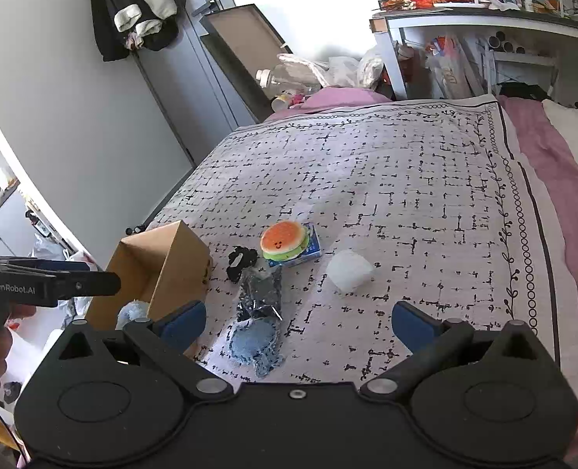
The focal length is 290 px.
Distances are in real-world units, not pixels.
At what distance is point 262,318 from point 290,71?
0.874m

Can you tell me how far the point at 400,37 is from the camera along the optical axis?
83.6 cm

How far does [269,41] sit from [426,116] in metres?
0.840

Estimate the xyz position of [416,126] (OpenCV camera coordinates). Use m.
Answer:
(0.259, -0.222, 0.524)

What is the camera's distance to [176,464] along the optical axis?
0.034 metres

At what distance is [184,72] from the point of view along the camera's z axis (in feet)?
4.435

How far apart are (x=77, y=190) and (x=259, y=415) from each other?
1.593 m

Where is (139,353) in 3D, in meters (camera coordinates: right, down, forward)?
(-0.043, 0.034, 0.070)

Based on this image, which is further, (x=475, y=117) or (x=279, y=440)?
(x=475, y=117)

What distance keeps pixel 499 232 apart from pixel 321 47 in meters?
1.084

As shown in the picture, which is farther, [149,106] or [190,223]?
[149,106]

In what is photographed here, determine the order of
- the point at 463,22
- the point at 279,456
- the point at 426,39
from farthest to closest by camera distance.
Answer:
the point at 426,39
the point at 463,22
the point at 279,456

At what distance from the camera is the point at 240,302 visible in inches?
13.59

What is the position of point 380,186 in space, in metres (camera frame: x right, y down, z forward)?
(0.142, -0.074, 0.431)

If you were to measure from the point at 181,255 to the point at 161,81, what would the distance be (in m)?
1.538

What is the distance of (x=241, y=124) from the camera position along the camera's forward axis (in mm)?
1498

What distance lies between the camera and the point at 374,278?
32.4cm

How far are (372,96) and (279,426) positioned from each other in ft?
2.774

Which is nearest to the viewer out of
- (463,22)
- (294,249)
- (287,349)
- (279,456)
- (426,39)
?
(279,456)

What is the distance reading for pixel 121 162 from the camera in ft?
4.637

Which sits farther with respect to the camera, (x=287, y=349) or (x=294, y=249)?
(x=294, y=249)

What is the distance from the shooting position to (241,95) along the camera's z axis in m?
0.915

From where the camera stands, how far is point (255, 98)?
93.1 centimetres
